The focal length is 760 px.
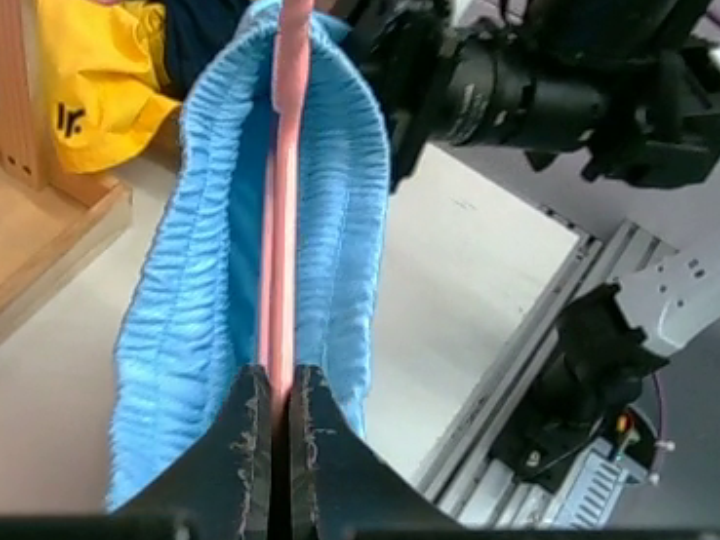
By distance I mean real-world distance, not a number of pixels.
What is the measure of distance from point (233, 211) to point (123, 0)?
0.605 meters

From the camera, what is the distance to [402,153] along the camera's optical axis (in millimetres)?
371

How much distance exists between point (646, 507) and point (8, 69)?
705mm

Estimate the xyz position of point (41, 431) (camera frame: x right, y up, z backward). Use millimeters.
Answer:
(-262, -133, -599)

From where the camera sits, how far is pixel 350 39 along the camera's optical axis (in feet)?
1.173

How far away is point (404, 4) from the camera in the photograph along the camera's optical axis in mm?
339

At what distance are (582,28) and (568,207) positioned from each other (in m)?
0.644

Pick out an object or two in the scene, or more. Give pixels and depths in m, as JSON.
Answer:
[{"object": "blue waistband", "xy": [188, 281], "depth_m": 0.235}]

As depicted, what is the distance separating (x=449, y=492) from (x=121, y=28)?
533 millimetres

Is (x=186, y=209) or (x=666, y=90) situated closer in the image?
(x=186, y=209)

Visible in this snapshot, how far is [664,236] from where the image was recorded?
3.130 feet

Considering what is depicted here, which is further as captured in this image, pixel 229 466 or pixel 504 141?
pixel 504 141

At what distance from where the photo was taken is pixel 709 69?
0.435 meters

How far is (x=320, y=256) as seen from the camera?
0.769 feet

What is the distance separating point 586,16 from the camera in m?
0.364

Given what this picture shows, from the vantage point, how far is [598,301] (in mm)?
676

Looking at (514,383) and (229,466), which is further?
(514,383)

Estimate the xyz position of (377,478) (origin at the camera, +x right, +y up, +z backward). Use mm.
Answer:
(2, -24, -87)
